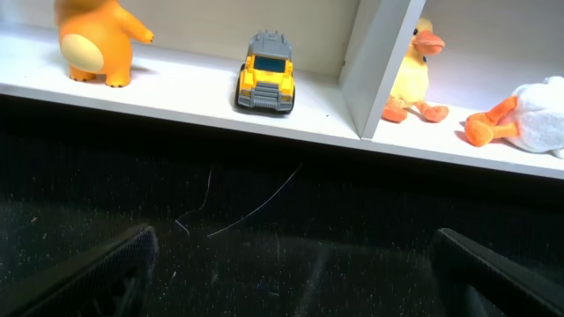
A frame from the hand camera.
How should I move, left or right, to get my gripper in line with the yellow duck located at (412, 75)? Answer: right
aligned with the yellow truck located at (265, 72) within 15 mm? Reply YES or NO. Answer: NO
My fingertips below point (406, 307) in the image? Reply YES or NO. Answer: NO
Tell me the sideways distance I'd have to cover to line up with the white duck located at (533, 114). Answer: right 29 cm
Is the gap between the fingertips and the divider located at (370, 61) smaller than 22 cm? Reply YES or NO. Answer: NO
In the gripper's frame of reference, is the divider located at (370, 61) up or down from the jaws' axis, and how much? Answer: up 3 cm
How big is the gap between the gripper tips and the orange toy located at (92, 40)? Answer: ~30 cm
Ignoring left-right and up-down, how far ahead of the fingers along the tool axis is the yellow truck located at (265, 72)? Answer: ~25 cm
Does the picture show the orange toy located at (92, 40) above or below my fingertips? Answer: above
